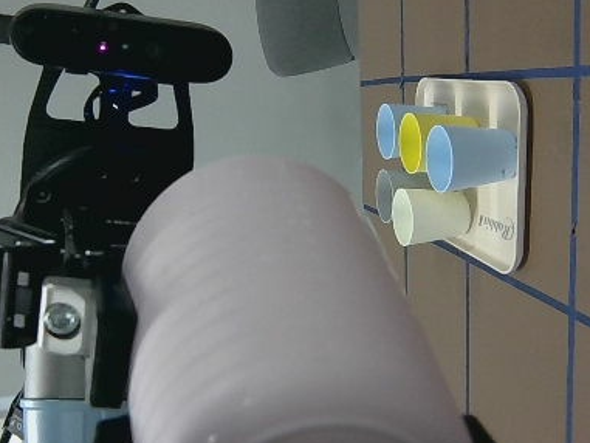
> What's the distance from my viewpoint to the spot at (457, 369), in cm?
105.1 cm
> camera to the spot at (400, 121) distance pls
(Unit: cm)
99.7 cm
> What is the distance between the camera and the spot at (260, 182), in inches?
6.2 in
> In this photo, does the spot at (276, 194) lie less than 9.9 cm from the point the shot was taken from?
nope
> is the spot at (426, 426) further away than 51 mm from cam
yep
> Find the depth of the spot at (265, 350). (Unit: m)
0.114 m
